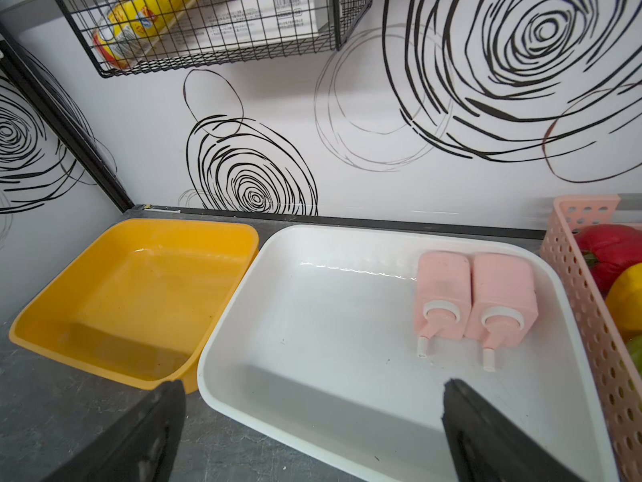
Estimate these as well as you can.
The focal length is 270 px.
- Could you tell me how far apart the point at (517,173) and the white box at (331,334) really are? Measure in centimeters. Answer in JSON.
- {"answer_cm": 34.4}
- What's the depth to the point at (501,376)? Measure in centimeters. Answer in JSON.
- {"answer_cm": 29.3}
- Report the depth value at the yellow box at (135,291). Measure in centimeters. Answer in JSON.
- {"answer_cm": 48.4}
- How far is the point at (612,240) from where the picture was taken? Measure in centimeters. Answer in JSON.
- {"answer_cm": 30.2}
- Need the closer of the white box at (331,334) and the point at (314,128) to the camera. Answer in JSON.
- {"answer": "white box at (331,334)"}
